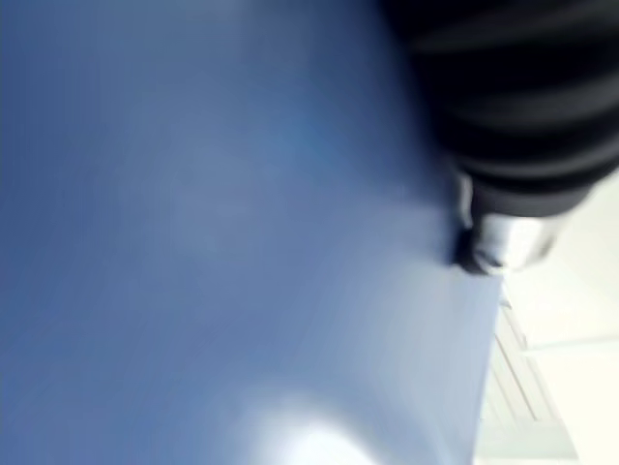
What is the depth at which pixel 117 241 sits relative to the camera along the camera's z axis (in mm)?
62

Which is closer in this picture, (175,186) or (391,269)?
(175,186)

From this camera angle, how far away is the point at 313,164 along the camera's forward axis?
97 mm

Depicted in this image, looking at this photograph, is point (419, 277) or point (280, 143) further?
point (419, 277)

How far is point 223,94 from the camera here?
7.4 centimetres

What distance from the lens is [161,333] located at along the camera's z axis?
6.9 cm

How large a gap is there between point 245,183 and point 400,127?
0.266ft

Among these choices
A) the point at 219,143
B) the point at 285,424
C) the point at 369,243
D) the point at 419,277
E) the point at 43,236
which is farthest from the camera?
the point at 419,277

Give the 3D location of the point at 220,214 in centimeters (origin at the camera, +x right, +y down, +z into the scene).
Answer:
(-2.5, -0.7, 7.6)

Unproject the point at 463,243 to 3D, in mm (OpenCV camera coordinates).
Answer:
(94, 3, 188)

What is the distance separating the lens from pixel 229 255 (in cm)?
7.9

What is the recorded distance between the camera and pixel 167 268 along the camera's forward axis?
0.07 meters

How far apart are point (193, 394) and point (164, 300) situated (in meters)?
0.03

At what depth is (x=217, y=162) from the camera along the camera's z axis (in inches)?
2.94

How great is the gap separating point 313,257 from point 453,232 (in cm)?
11.2

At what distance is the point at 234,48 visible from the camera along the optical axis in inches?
2.95

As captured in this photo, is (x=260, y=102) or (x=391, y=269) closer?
(x=260, y=102)

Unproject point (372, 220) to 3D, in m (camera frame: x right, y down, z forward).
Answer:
(0.023, -0.008, 0.121)

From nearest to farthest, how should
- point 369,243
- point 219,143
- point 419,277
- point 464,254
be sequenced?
point 219,143
point 369,243
point 419,277
point 464,254

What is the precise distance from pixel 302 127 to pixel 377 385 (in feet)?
0.38

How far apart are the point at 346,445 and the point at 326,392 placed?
0.03 meters

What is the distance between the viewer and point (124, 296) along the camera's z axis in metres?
0.06
